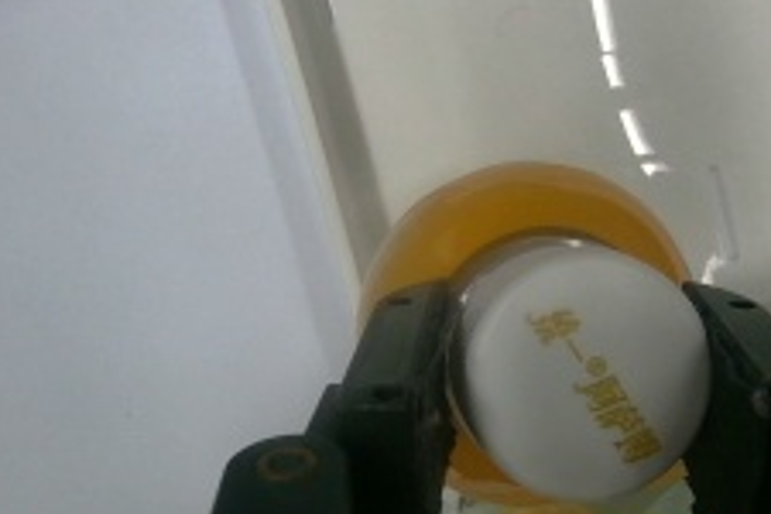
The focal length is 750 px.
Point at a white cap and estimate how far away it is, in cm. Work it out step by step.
Position in the image: (584, 375)
Edges: (454, 370), (707, 370)
Size in pixels = 707 − 454 = 253 px
Real size ≈ 3.2 cm
Distance from the camera = focal length × real size / size in pixels = 750 × 3.2 / 253 = 9.5 cm
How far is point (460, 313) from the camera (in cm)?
9.7
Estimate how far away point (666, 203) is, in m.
0.269
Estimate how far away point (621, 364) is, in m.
0.092
